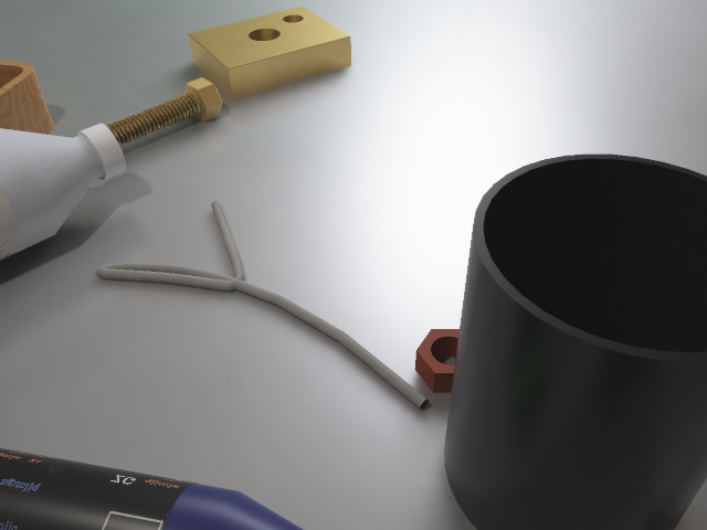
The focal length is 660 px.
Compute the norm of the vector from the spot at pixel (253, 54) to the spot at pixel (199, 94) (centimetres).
6.6

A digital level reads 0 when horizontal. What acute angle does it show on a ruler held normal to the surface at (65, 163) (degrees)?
29

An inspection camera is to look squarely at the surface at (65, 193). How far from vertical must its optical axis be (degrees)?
89

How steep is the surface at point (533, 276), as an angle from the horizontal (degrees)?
90

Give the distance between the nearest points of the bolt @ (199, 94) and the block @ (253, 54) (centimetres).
2.0

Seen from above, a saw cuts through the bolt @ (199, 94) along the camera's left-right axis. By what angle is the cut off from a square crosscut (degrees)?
47

